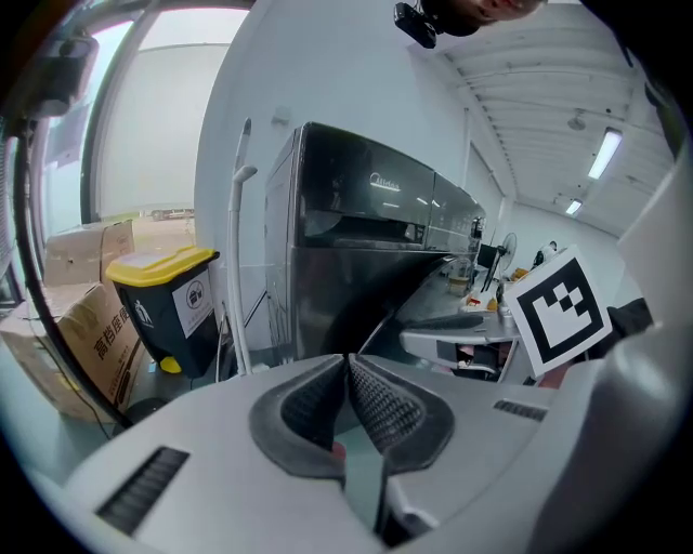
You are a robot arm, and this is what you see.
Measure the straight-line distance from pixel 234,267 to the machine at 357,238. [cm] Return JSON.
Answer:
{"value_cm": 33.3}
